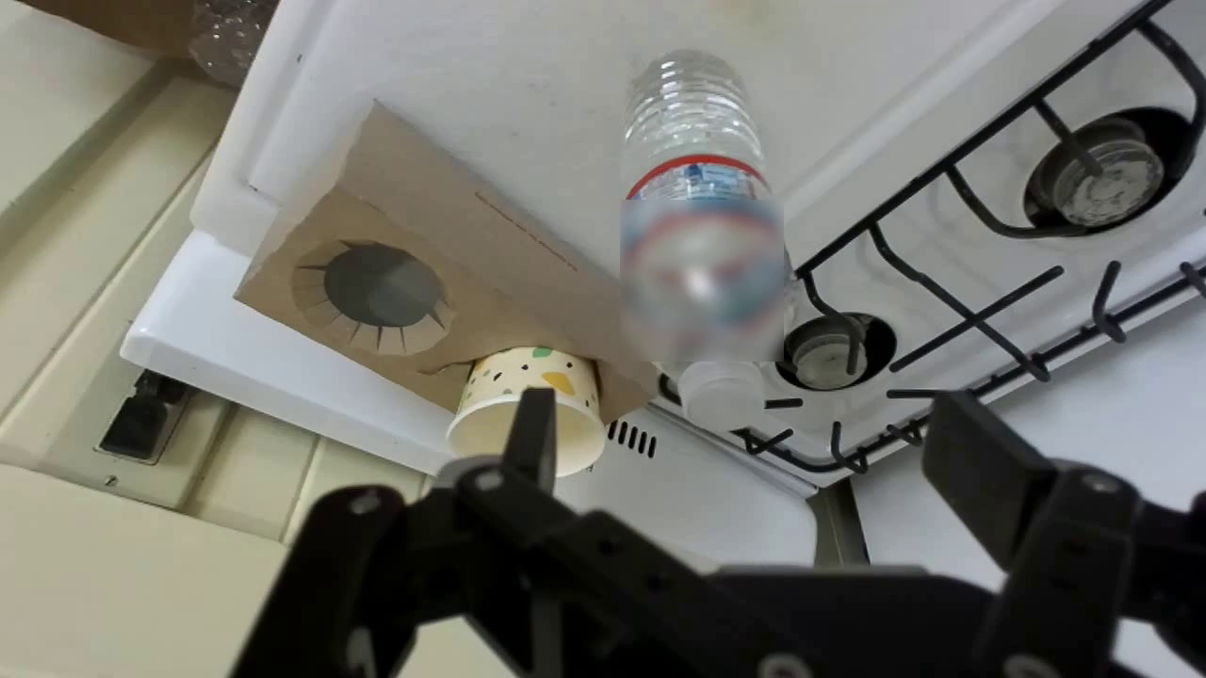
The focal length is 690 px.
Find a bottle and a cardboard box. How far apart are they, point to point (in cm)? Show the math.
Bottle: at (701, 241), depth ≈ 24.9 cm
Cardboard box: at (408, 269), depth ≈ 36.1 cm
Gap in the image plane ≈ 13.8 cm
Depth gap = 36.1 - 24.9 = 11.2 cm
Distance = √(gap in the image plane² + depth gap²) = √(13.8² + 11.2²) = 17.8 cm
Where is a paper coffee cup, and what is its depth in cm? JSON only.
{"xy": [521, 368], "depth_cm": 37.8}
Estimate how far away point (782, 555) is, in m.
0.664
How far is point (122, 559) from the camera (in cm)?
37.9
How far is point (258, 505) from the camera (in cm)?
45.2
